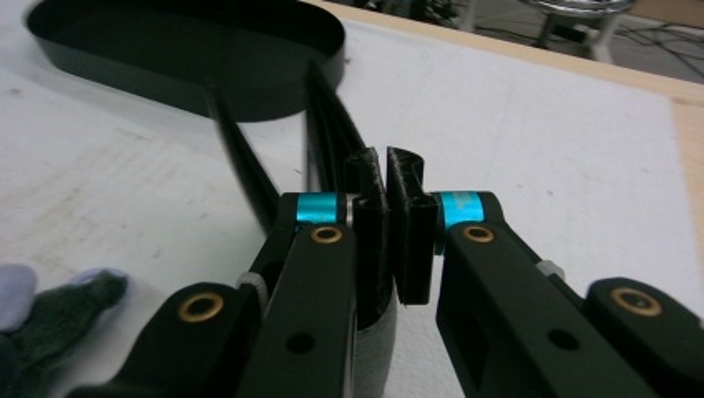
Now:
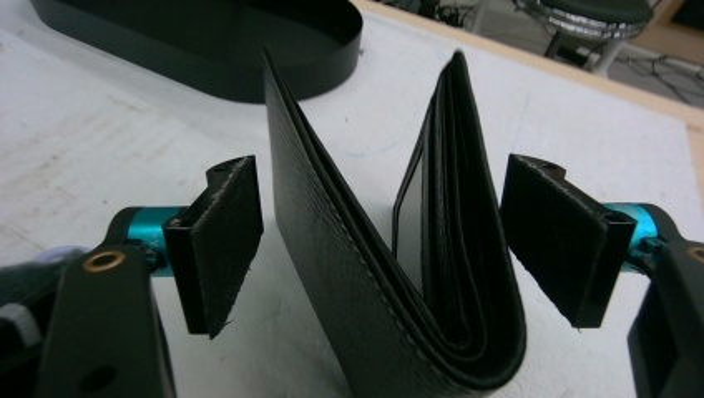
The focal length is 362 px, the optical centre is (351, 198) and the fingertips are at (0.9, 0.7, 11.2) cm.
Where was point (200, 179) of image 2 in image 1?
[206, 198]
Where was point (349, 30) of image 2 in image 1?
[334, 42]
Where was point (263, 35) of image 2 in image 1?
[256, 55]
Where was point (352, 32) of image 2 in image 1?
[337, 44]
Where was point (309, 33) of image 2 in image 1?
[298, 49]
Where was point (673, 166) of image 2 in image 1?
[655, 142]
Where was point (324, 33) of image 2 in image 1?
[312, 47]
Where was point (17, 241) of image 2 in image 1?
[52, 267]
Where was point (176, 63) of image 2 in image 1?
[177, 92]
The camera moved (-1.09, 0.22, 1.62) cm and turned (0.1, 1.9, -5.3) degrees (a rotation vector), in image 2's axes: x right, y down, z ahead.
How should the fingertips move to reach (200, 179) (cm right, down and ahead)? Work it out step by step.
Match in image 1: (206, 198)
Lens distortion: small
With the camera's turn undone = (206, 198) rotated by (-0.1, -1.9, 5.3) degrees = (193, 184)
Disparity in x = 193 - 200 = -7 px, too small to triangulate
Depth ≈ 20.0 cm
Right of the camera = (x - centre x) * depth / focal length = (200 - 351) * 20.0 / 362 = -8.3 cm
Down from the camera = (y - centre y) * depth / focal length = (179 - 198) * 20.0 / 362 = -1.0 cm
Offset = (right, down, depth) - fingertips = (-8.3, -1.0, 20.0) - (0.9, 0.7, 11.2) = (-9.2, -1.7, 8.8) cm
If I closed now, would that point be between the fingertips? no
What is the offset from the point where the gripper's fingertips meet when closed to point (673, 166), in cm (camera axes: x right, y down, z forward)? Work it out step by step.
Match in image 1: (655, 142)
Lens distortion: small
With the camera's turn undone = (655, 142) rotated by (-0.1, -1.9, 5.3) degrees = (639, 171)
Disparity in x = 639 - 673 = -34 px
Pixels from centre = 639 - 351 = 288 px
Depth = (focal length * move right - pixels from centre * move ahead) / disparity = (362 * (-1.09) - 288 * 1.62) / (-34) = (-394.58 - 466.56) / (-34) = -861.14 / (-34) = 25.3 cm
Right of the camera ≈ 22.7 cm
Down from the camera ≈ -2.3 cm
Offset = (right, down, depth) - fingertips = (22.7, -2.3, 25.3) - (0.9, 0.7, 11.2) = (21.8, -3.0, 14.1) cm
If I closed now, would that point be between the fingertips? no
